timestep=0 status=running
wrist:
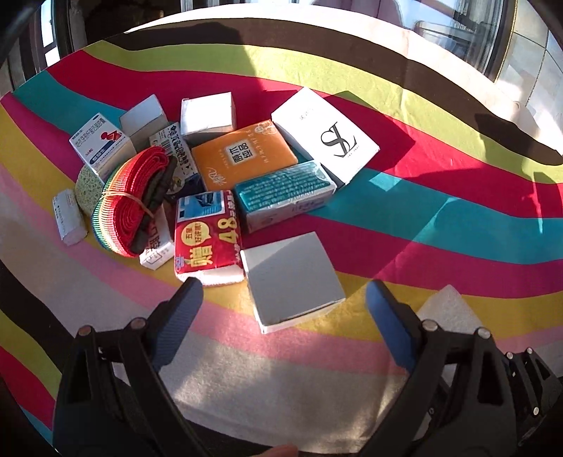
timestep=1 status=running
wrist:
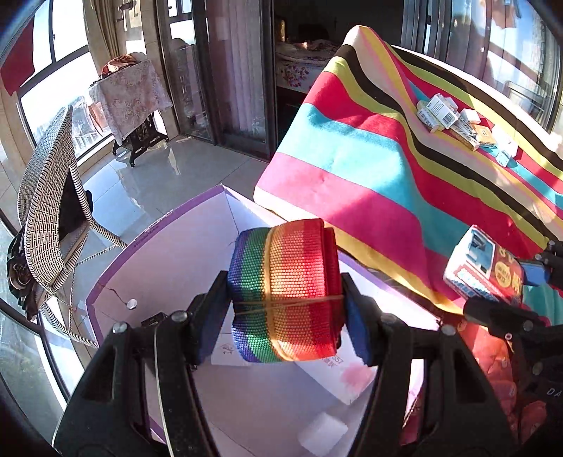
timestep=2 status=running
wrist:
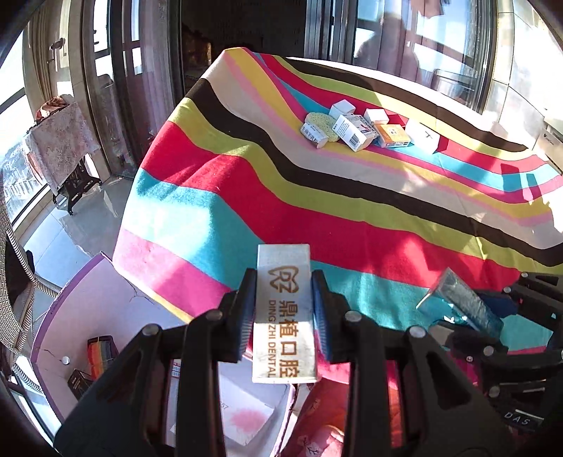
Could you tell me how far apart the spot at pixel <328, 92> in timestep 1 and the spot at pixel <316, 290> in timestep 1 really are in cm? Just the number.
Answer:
21.1
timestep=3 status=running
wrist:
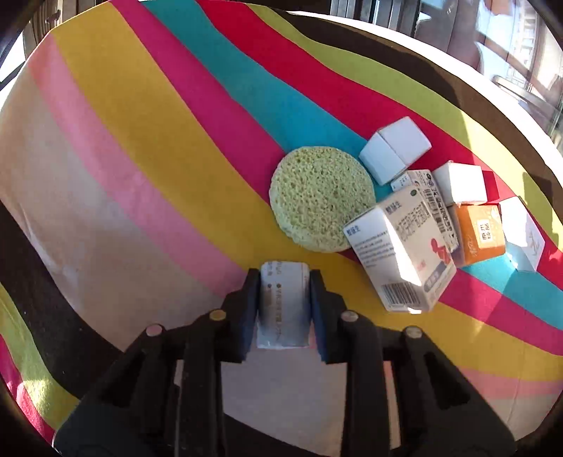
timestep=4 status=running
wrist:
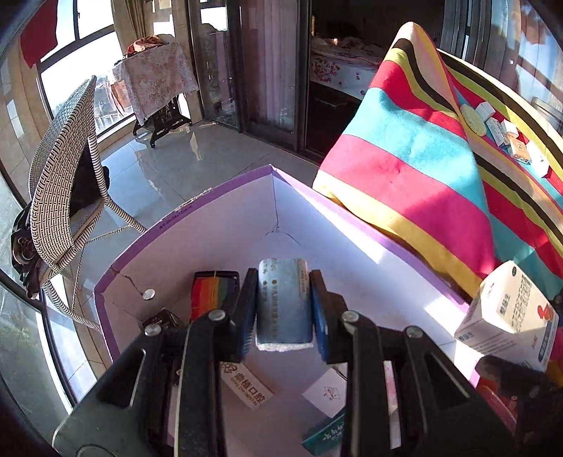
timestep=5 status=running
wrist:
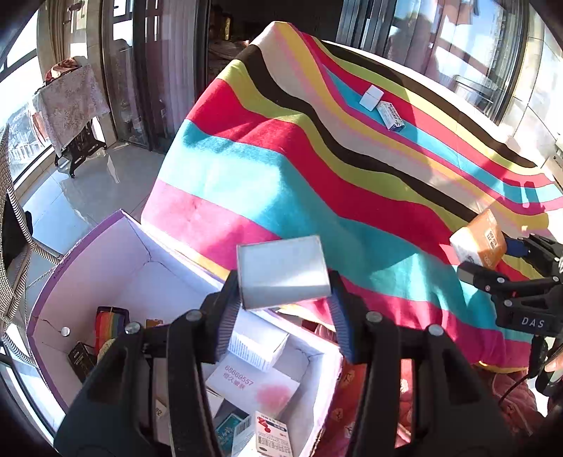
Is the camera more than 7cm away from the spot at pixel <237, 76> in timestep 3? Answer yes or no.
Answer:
Yes.
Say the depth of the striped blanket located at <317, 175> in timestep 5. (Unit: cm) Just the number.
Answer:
21.4
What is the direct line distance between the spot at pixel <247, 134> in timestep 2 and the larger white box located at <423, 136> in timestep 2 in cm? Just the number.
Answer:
38.2
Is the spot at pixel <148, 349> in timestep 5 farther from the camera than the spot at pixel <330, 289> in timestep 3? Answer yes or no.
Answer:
No.
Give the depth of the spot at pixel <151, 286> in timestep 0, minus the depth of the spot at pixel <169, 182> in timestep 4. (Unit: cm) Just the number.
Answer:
-93.0
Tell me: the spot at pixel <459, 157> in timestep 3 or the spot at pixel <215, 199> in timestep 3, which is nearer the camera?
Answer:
spot at pixel <215, 199> in timestep 3
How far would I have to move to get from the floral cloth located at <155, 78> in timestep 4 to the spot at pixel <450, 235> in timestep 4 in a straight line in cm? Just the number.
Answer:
149.3
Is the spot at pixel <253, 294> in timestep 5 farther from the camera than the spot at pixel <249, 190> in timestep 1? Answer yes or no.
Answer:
No.
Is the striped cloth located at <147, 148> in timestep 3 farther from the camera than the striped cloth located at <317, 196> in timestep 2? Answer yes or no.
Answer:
No.
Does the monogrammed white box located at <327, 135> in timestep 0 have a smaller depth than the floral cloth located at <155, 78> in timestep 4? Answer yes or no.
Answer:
Yes.
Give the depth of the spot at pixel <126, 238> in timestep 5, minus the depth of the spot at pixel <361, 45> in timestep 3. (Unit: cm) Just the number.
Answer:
5.5
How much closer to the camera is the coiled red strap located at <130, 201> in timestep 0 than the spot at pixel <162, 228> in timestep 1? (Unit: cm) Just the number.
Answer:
11.7
